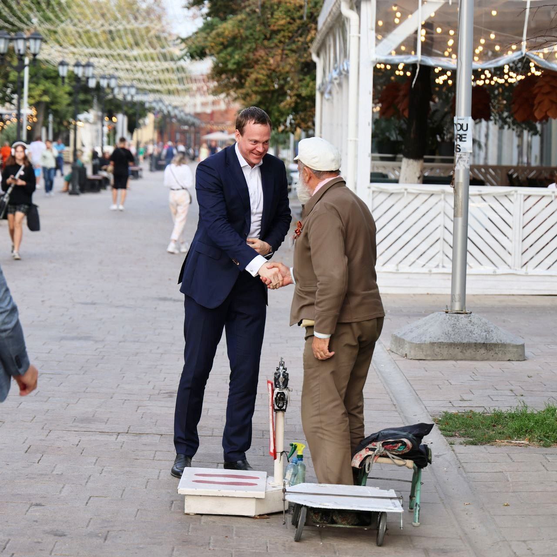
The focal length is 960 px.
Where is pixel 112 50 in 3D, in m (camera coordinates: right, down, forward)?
(-5.83, -8.00, 33.75)

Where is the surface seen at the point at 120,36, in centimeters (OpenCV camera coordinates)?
(-550, -845, 3353)

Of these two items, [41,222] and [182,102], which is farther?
[182,102]

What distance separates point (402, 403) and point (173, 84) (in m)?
37.2

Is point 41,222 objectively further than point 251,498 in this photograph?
Yes

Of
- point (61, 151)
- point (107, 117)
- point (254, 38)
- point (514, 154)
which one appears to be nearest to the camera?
point (254, 38)

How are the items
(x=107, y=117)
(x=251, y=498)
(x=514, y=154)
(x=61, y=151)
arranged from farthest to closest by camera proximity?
1. (x=107, y=117)
2. (x=61, y=151)
3. (x=514, y=154)
4. (x=251, y=498)

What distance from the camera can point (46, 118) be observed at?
231 feet

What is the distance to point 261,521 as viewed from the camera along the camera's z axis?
471 cm

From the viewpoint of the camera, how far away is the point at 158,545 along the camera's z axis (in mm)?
4328

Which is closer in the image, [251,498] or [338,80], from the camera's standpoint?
[251,498]

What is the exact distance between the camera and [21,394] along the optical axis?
3.58m

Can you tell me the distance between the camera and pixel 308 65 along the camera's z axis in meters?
23.8

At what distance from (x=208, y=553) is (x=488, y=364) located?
4598 millimetres

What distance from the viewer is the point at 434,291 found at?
1245 cm

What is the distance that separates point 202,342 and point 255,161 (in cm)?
102

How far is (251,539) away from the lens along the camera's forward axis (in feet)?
14.6

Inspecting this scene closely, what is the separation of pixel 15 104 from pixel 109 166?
20.6 meters

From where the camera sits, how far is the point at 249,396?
5258 millimetres

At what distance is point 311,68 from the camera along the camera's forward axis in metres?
23.9

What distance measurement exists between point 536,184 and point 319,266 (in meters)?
13.2

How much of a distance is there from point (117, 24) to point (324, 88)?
45.7 ft

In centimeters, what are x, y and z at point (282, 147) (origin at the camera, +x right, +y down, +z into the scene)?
(25, -792, 5822)
